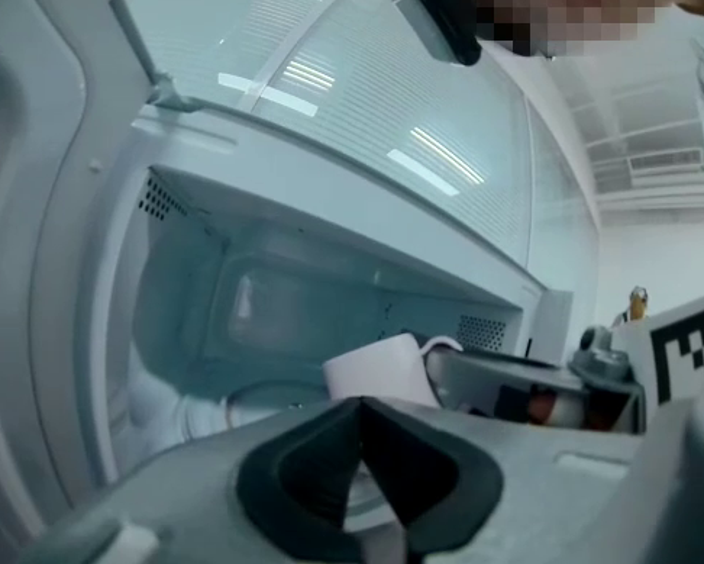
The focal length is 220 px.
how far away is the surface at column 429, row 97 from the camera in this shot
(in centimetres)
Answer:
57.2 centimetres
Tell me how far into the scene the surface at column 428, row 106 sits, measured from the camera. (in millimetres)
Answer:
567 millimetres
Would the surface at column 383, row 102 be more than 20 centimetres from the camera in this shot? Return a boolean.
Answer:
true
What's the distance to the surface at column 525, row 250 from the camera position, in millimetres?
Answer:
831 millimetres
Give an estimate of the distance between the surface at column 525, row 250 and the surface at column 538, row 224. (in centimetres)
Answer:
23.1 centimetres
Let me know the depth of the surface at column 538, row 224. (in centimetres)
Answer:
89.6 centimetres
